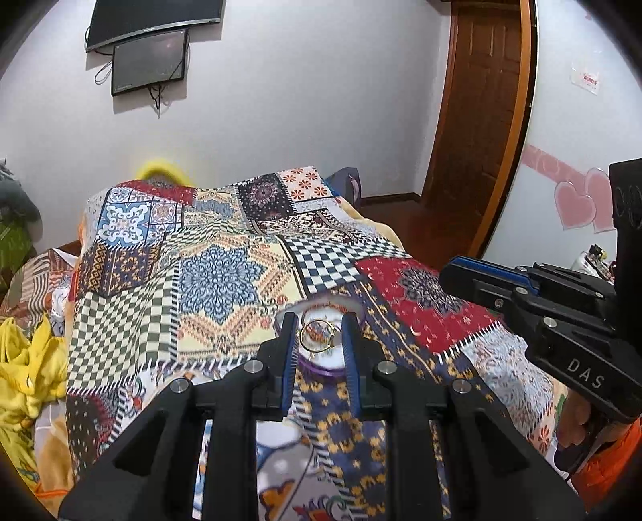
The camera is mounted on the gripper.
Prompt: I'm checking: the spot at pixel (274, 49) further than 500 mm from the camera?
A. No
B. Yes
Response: B. Yes

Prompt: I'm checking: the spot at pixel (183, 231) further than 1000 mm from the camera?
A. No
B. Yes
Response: A. No

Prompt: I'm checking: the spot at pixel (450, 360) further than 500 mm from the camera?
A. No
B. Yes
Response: A. No

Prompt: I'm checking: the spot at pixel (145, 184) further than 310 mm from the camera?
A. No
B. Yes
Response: B. Yes

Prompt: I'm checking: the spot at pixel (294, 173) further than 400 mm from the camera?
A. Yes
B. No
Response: A. Yes

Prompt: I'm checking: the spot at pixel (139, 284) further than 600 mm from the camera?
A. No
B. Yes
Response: A. No

